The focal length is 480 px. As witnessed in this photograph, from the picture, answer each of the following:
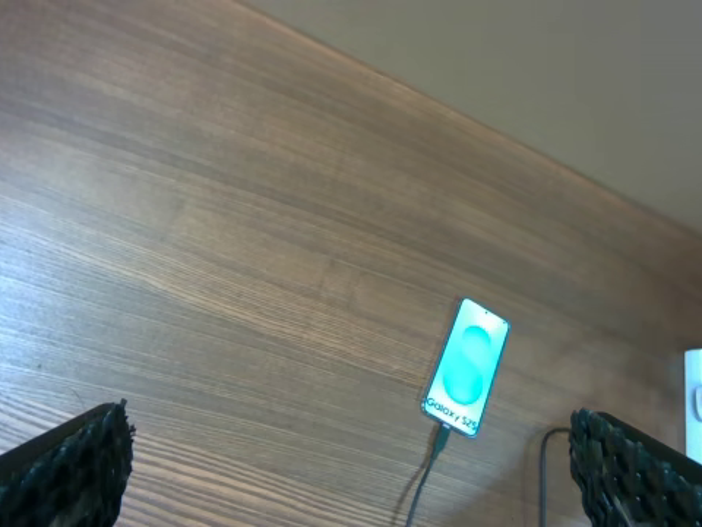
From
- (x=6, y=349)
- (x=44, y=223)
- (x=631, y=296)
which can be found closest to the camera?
(x=6, y=349)

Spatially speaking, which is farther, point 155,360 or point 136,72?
point 136,72

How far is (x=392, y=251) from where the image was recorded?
55.9cm

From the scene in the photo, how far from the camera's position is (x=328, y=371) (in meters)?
0.487

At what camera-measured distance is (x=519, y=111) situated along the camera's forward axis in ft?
2.109

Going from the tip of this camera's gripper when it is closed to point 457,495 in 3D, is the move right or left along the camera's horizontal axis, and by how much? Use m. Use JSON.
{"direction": "right", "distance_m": 0.109}

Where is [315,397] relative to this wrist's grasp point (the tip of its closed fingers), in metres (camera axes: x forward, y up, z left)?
(0.378, -0.099, 0.037)

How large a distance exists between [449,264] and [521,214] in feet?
0.479

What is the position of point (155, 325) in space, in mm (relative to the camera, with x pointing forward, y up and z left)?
(448, -58, 183)

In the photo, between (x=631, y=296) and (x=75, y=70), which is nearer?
(x=75, y=70)

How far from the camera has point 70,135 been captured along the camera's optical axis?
48.1cm

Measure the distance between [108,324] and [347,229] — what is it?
26.3 centimetres

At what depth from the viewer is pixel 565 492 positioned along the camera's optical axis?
0.528 metres

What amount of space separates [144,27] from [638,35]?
0.555m

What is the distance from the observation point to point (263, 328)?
480 millimetres

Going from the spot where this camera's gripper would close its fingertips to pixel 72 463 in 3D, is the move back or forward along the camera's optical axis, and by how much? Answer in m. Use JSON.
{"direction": "back", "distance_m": 0.017}

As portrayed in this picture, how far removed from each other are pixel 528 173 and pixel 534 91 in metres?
0.116

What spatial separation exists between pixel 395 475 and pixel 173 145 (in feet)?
1.361

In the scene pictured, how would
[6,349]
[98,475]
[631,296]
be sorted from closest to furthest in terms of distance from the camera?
[98,475], [6,349], [631,296]

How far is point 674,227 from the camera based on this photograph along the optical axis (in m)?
0.744

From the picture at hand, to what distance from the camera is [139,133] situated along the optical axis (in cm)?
50.5

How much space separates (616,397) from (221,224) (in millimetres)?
530

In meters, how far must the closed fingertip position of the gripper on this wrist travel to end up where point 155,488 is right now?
0.386

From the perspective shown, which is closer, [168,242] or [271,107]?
[168,242]

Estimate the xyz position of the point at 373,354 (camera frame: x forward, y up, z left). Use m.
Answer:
(0.508, -0.098, -0.025)

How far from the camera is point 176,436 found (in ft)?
1.387

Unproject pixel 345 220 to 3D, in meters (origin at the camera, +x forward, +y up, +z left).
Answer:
(0.552, 0.050, 0.006)
